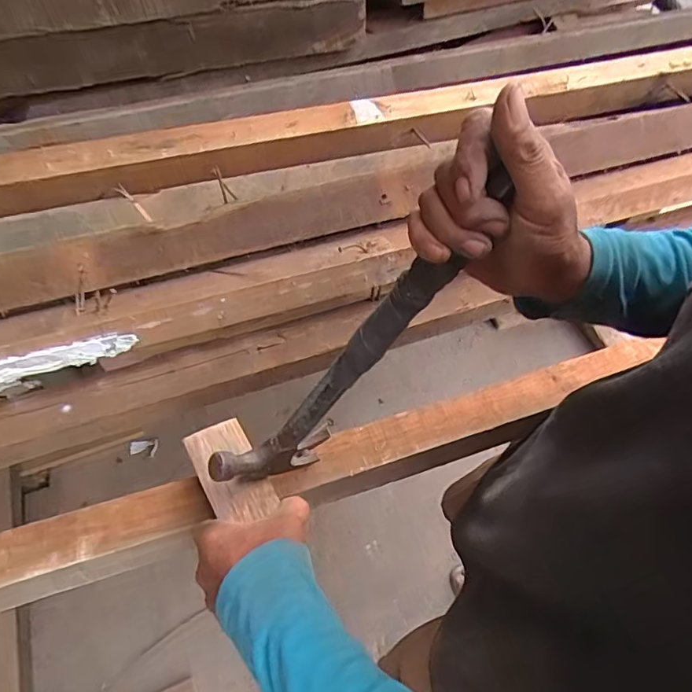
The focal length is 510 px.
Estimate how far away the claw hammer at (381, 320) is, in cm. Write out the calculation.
Edge pixels: (505, 165), (213, 482)
Real size across the line of sight ≈ 32.9 cm
Apparent size = √((505 - 213)² + (482 - 165)²) = 431 px
Distance from the camera = focal length · real size / apparent size = 510 · 32.9 / 431 = 38.9 cm
